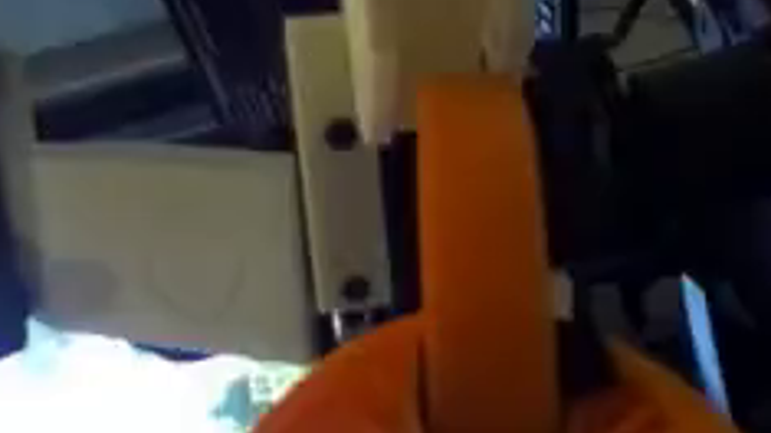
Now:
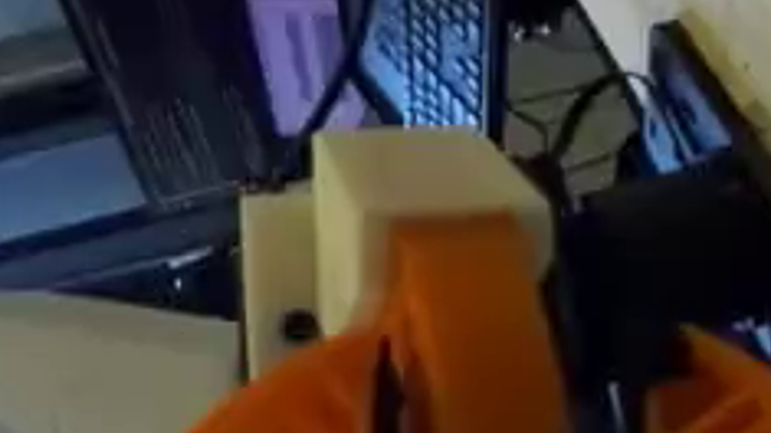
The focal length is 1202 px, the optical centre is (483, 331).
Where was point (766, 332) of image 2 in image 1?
out of view
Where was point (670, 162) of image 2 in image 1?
[715, 44]
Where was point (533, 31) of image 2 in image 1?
out of view
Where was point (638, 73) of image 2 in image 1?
out of view
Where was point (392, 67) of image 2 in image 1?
hidden
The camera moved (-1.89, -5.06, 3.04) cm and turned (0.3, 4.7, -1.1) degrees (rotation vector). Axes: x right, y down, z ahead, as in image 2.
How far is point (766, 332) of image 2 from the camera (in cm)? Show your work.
In image 1: out of view, so can't triangulate
Depth by eye ≈ 47.8 cm
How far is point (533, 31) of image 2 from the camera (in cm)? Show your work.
In image 1: out of view, so can't triangulate
Depth by eye ≈ 97.2 cm
